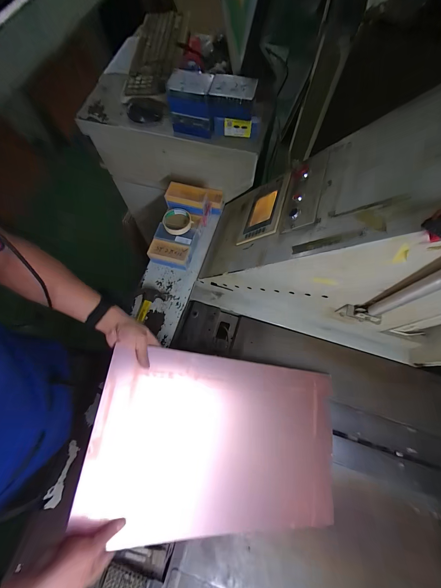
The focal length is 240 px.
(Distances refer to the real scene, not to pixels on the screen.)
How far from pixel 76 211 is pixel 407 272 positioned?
1618mm

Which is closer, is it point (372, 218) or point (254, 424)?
point (372, 218)

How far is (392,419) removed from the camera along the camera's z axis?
2.159ft

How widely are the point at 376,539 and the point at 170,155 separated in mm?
1167

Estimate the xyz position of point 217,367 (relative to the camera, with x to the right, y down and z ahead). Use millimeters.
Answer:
(-8, 178, 571)

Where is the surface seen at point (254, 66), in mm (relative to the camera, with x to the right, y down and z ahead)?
(118, -776, 804)

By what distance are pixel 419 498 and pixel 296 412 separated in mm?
373

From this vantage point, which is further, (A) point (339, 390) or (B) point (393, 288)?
(A) point (339, 390)

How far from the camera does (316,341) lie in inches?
28.50

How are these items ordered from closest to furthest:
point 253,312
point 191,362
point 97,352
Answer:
point 191,362
point 97,352
point 253,312

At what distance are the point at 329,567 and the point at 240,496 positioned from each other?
0.286 m

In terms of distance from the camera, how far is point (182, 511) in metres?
0.485

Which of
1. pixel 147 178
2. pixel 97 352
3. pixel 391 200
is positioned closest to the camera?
pixel 391 200

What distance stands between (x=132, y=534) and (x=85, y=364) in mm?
388

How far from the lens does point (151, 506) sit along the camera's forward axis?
468mm

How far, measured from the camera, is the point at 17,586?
321 millimetres

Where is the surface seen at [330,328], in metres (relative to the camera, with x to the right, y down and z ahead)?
(0.351, 0.109, 0.749)

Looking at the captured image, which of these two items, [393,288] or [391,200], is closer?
[391,200]

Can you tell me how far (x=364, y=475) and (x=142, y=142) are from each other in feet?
3.704

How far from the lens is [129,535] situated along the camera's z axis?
16.94 inches

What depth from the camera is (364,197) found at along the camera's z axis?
0.404 metres

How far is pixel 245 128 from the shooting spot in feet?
2.036

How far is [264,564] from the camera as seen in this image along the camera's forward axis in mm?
558
